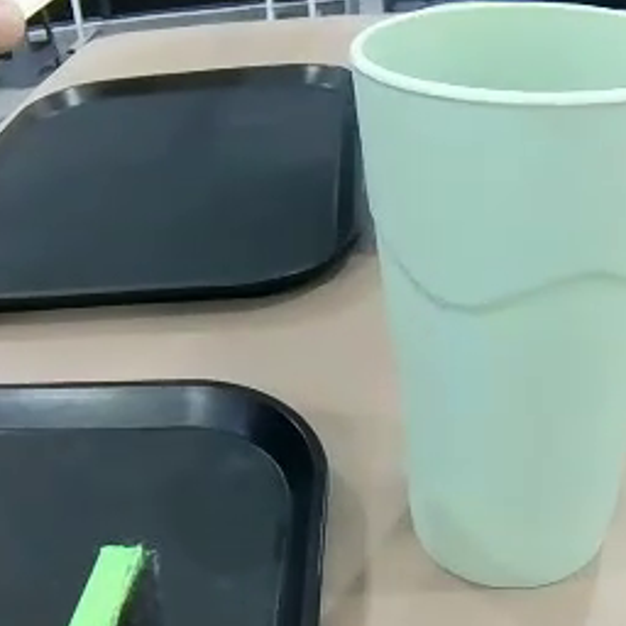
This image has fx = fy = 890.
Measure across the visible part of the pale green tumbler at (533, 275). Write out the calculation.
Physical size ≈ 17.1 cm
Edges: (533, 3), (533, 585)
Apparent size = 585 - 3 = 582 px
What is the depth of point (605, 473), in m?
0.244
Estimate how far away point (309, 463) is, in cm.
29.1
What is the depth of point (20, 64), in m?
3.693
